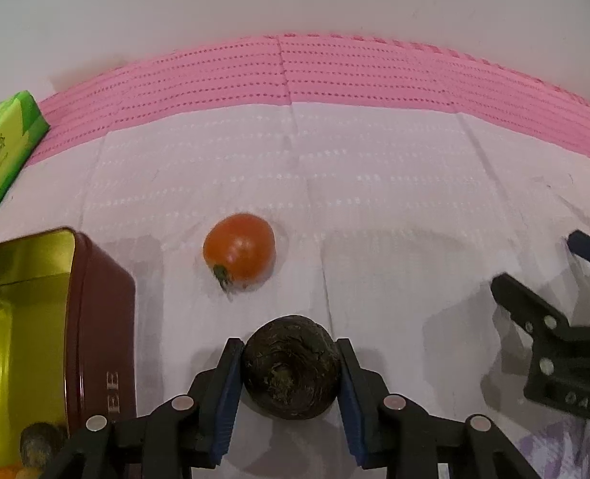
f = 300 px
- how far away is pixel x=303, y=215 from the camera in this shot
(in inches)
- Approx. 6.4 inches.
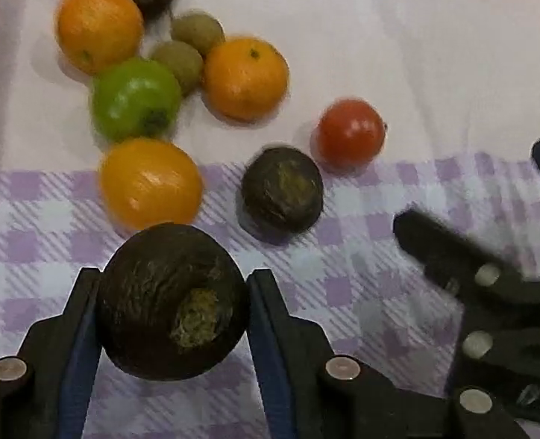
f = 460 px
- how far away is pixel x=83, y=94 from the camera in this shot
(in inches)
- Approx. 7.5 inches.
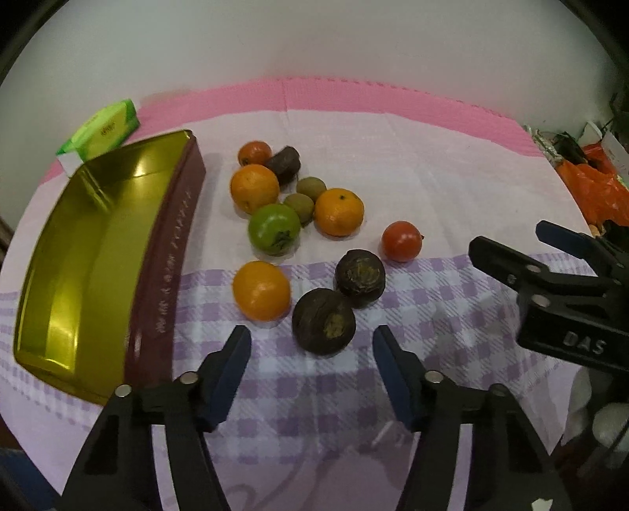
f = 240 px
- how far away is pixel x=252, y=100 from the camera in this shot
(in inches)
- Approx. 12.1 inches.
